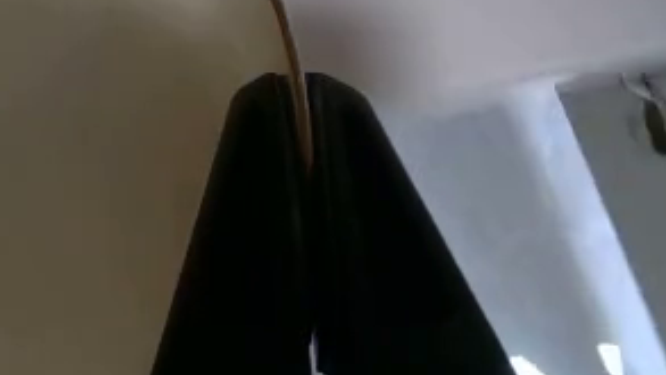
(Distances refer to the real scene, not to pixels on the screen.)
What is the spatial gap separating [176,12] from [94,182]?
4.1 centimetres

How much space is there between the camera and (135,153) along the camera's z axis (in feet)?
0.515

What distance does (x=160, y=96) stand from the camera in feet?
0.510

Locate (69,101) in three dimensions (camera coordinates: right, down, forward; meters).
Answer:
(-0.058, -0.019, 0.158)

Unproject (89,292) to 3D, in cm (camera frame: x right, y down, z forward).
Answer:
(-5.2, 2.2, 15.8)

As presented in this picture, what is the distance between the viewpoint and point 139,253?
6.17 inches

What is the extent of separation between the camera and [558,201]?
20.65 inches

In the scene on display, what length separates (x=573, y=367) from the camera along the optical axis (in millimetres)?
537

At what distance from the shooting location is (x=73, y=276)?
0.159 m

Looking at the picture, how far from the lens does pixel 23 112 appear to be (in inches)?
6.25

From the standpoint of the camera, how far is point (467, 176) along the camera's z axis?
0.521 meters

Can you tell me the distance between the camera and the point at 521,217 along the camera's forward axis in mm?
525

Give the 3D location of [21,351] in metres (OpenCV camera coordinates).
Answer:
(-0.068, 0.036, 0.160)
